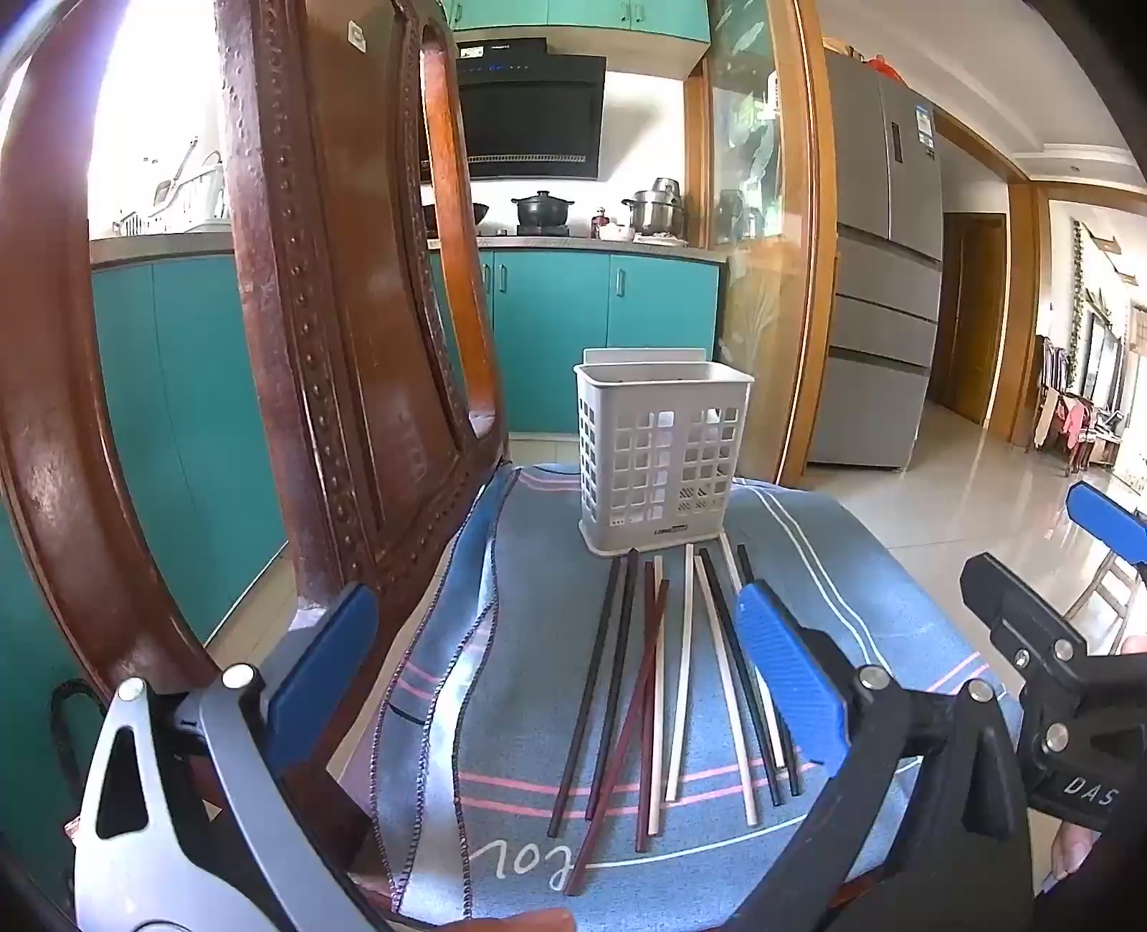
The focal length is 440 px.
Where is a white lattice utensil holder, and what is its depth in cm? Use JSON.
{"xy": [659, 429], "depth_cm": 29.9}
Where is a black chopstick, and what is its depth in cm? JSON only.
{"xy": [743, 551], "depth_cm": 35.8}
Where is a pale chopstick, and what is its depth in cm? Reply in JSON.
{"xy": [699, 568], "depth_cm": 34.1}
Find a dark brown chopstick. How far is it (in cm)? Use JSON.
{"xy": [615, 564], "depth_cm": 34.6}
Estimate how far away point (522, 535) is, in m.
0.377
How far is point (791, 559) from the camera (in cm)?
34.4
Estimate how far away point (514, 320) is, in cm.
149.5
